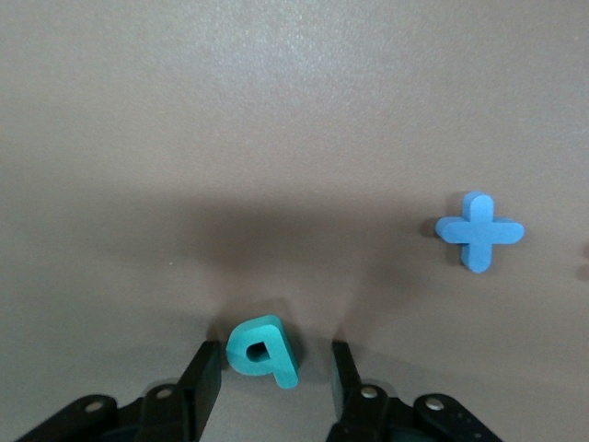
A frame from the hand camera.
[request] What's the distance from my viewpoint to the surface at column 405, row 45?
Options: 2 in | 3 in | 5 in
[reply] 5 in
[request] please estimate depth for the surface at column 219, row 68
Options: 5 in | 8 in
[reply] 5 in
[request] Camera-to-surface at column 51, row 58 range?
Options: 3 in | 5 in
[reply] 5 in
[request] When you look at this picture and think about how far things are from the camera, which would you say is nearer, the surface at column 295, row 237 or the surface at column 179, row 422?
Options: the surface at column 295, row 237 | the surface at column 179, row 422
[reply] the surface at column 179, row 422
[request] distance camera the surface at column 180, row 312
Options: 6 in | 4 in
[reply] 6 in
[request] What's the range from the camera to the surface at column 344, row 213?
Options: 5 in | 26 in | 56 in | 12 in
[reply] 5 in
